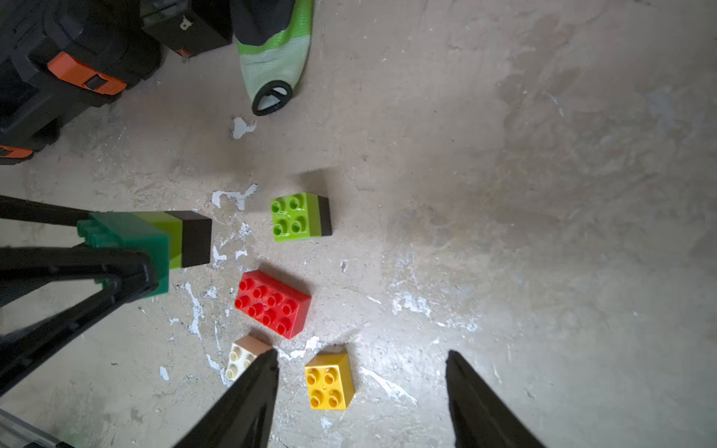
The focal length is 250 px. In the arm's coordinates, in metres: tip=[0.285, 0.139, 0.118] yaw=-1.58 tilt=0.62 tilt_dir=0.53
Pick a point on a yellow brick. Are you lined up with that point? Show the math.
Yellow brick: pixel (327, 370)
Where the gripper would land, going straight down: (406, 300)
Offset right in the picture ≈ -0.059 m
Offset up in the picture ≈ -0.052 m
Picture right, in the arm's axes = (cos(yaw), sin(yaw)) = (cos(-1.58), sin(-1.58)) = (-0.009, -1.000)
Picture up, in the arm's axes = (-sin(yaw), cos(yaw)) = (1.000, -0.009)
Move = offset right * picture right + offset up * picture up = -0.059 * (-0.009, -1.000) + (-0.052) * (1.000, -0.009) = (-0.051, 0.059) m
New position = tip + move = (0.285, 0.139) + (-0.051, 0.059) = (0.234, 0.198) m
Distance to move = sqrt((-0.051)^2 + 0.059^2) = 0.078 m
Lined up (within 0.02 m)? 0.078 >= 0.02, so no
